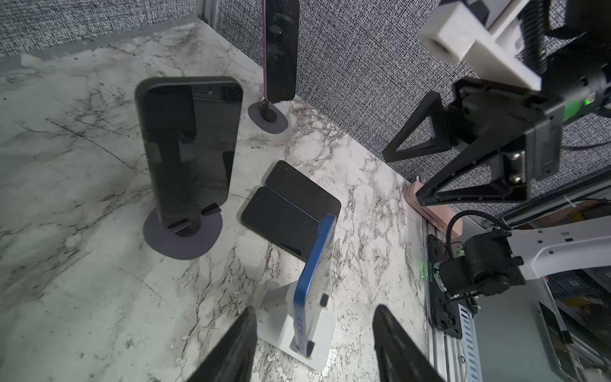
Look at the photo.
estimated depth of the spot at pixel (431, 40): 156 mm
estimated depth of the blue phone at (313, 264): 137 mm
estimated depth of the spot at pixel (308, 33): 521 mm
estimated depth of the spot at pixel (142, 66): 363 mm
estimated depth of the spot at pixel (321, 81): 584 mm
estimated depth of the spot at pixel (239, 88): 165 mm
